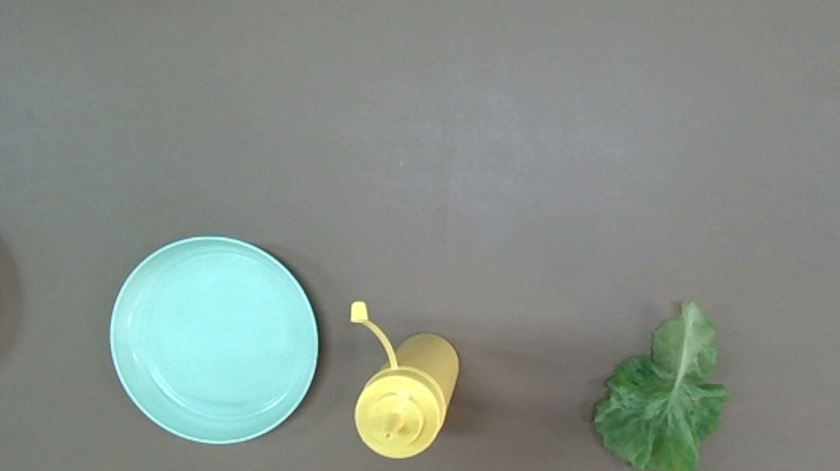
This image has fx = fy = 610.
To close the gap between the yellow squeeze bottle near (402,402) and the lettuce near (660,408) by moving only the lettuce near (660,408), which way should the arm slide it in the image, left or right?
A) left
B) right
A
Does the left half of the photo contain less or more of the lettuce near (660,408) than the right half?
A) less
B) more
A
